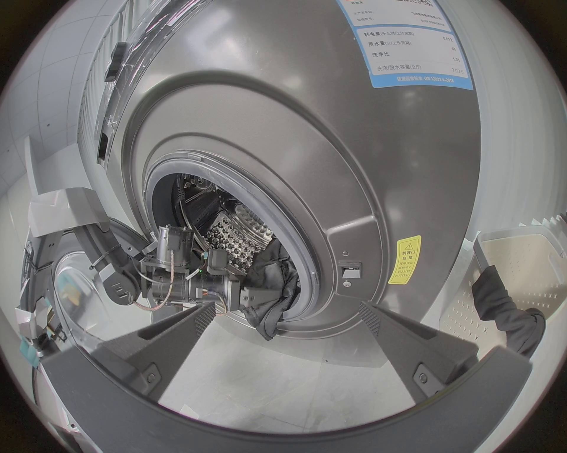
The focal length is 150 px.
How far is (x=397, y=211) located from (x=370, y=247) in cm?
3.8

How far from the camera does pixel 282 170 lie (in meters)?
0.108

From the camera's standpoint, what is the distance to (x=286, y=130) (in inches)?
3.46

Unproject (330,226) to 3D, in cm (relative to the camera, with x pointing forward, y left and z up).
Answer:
(12.0, -3.7, 0.0)

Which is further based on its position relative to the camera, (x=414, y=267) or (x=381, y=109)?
(x=414, y=267)

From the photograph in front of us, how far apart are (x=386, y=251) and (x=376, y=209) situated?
3.9 cm

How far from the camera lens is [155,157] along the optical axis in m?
0.147

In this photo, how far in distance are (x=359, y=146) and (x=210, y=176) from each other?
12.3 cm

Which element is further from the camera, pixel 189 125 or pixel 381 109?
pixel 189 125

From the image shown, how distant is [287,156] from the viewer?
0.099 meters

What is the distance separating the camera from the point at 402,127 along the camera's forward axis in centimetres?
6.1

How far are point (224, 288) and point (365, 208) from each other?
8.48 inches

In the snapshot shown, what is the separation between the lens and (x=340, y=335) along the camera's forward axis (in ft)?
0.714

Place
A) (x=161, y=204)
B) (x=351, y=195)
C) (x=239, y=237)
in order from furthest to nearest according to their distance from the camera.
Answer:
1. (x=239, y=237)
2. (x=161, y=204)
3. (x=351, y=195)

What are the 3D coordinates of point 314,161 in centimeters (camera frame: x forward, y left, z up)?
(9.4, -2.0, 4.2)

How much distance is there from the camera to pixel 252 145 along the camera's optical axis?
103mm

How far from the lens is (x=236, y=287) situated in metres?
0.215

